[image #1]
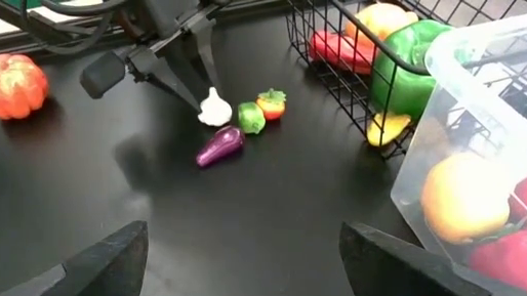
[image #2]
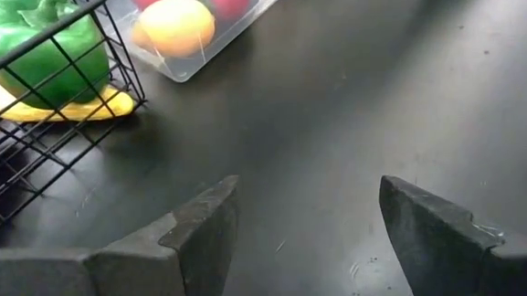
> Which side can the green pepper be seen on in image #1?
right
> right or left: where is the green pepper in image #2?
left
